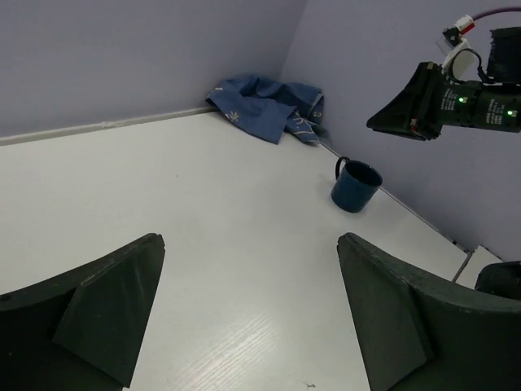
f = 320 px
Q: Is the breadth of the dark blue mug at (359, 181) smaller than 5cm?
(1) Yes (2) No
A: 2
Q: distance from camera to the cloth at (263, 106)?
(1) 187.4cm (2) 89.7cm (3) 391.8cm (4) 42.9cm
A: 2
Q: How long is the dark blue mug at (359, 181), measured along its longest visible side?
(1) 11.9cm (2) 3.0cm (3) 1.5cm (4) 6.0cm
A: 1
